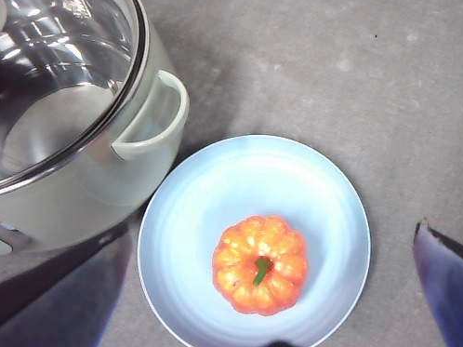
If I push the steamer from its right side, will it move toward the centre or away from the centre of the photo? away from the centre
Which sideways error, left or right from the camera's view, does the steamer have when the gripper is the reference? left
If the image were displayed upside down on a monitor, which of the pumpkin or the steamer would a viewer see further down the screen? the steamer
